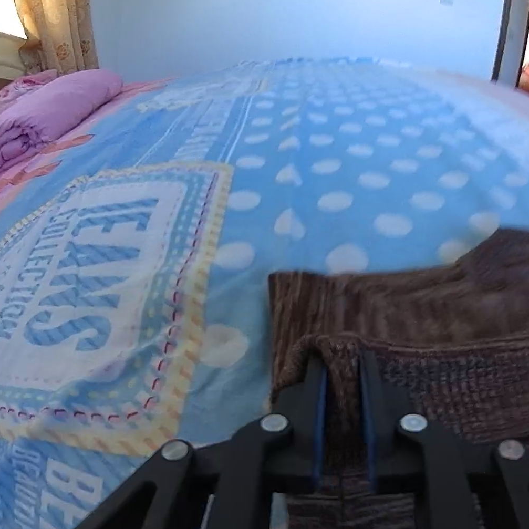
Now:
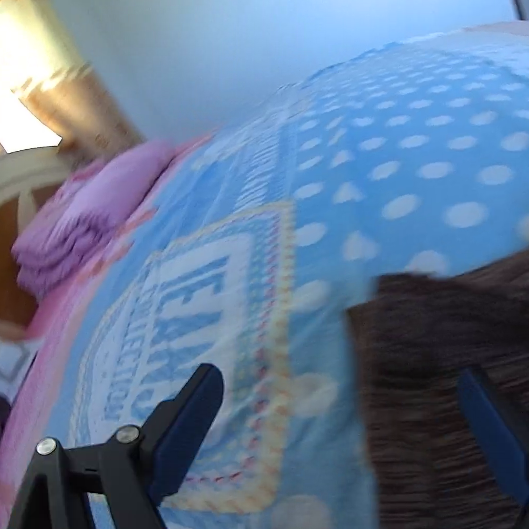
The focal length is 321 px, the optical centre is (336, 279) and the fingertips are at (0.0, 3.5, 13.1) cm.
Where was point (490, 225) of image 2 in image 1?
[413, 240]
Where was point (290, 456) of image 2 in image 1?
[193, 401]
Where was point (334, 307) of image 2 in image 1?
[256, 270]
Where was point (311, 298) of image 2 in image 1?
[234, 257]
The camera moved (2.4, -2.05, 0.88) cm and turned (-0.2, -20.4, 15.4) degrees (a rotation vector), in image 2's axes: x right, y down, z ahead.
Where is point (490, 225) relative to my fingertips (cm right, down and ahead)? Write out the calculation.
In image 1: (413, 240)
Lens distortion: too large to triangulate
Depth by eye ~ 20.6 cm
Right of the camera ~ 10.9 cm
Down from the camera ~ -3.8 cm
From the fingertips = (right, down, depth) - fingertips = (10.9, -3.8, 20.6) - (0.0, 3.5, 13.1) = (10.9, -7.3, 7.5) cm
Between the fingers? no
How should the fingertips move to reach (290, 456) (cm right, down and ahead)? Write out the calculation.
In image 1: (193, 401)
Lens distortion: too large to triangulate
Depth by eye ~ 15.0 cm
Right of the camera ~ -2.4 cm
Down from the camera ~ 9.4 cm
From the fingertips = (right, down, depth) - fingertips = (-2.4, 9.4, 15.0) - (0.0, 3.5, 13.1) = (-2.4, 5.9, 1.9) cm
Between the fingers? no
